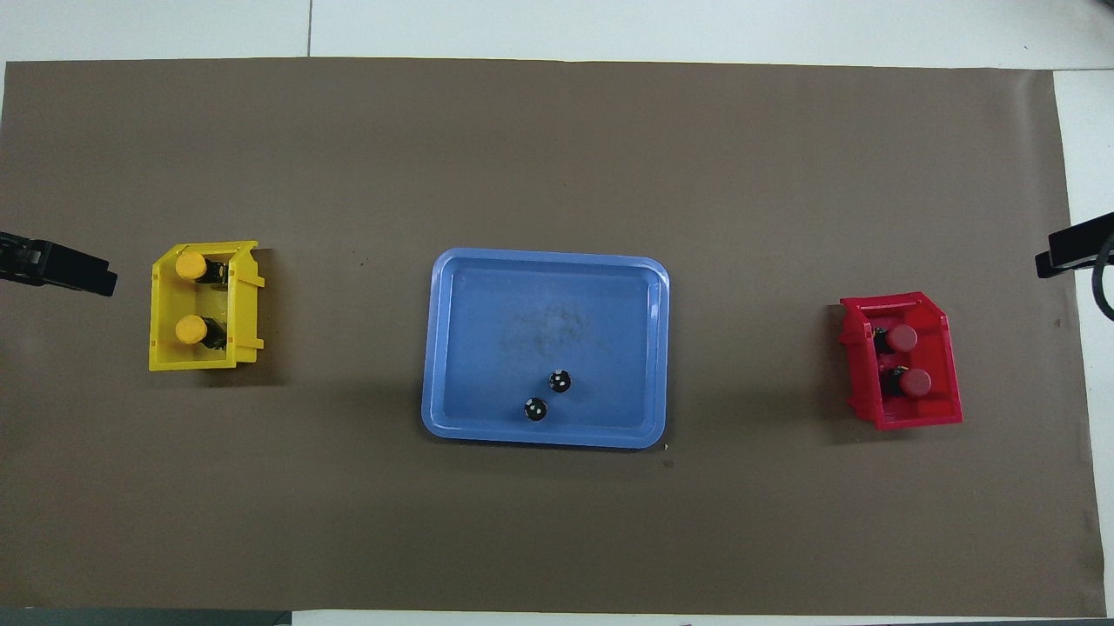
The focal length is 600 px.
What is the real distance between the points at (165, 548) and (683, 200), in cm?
87.2
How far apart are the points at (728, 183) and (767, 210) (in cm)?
7.0
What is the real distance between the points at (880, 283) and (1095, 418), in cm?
35.4
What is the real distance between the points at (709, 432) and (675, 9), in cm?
64.0
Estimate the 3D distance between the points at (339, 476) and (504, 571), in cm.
26.4
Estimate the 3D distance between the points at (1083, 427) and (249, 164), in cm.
125.7
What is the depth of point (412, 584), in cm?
81.5
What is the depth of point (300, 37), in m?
0.907
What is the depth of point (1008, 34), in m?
0.910
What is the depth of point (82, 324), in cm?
84.9
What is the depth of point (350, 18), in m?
0.913
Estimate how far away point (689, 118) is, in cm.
89.1
